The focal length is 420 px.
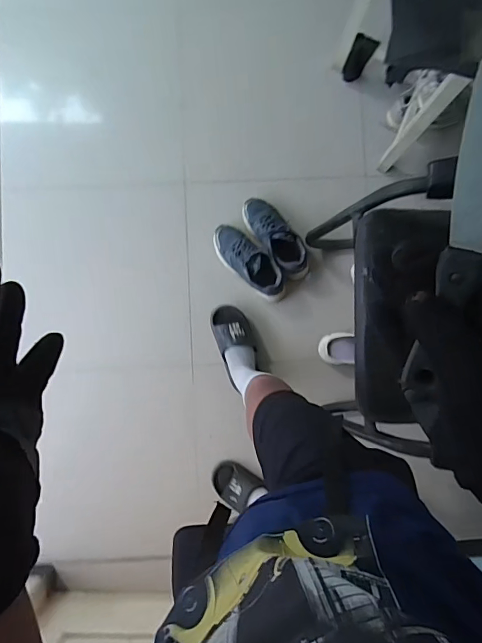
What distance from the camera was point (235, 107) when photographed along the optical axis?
4.549 ft

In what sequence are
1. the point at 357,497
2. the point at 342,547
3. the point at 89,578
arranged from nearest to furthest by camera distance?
the point at 342,547, the point at 357,497, the point at 89,578

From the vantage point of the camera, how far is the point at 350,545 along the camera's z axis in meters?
0.367

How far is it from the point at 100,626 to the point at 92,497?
0.332 m

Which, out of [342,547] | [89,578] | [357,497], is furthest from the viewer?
[89,578]

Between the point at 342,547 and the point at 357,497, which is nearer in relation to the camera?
the point at 342,547

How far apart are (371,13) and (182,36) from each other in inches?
23.02

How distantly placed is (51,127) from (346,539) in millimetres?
1495

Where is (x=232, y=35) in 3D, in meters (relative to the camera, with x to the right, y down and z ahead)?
(-0.028, -0.923, 1.349)

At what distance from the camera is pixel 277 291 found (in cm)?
125.5

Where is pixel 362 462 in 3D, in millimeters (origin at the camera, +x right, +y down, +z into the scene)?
(158, 183, 544)

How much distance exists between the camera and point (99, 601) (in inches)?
48.16

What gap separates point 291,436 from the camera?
24.10 inches

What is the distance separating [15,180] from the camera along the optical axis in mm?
1369

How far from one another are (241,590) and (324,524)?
94mm

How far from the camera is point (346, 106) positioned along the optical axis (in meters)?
1.357

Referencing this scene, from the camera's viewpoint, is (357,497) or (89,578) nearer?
(357,497)

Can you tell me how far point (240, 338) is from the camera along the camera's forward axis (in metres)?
1.273

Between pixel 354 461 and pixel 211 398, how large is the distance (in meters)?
0.843

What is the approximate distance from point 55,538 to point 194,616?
1.104 meters

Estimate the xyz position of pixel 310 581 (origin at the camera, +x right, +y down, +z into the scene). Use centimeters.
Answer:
(4.9, 18.3, 29.5)

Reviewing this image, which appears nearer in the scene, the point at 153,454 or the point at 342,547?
the point at 342,547

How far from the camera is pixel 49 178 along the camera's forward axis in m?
1.383
